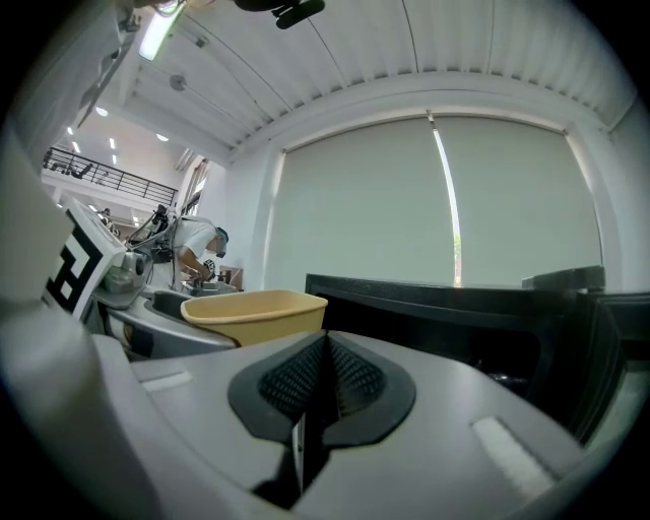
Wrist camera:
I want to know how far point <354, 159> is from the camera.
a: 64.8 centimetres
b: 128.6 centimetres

b

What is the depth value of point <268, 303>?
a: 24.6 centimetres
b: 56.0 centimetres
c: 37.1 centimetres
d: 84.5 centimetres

a

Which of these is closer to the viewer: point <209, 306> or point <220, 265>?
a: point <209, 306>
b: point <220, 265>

a

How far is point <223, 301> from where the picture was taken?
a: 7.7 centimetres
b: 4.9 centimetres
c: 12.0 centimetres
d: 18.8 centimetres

d

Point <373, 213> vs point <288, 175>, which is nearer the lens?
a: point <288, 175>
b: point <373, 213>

b

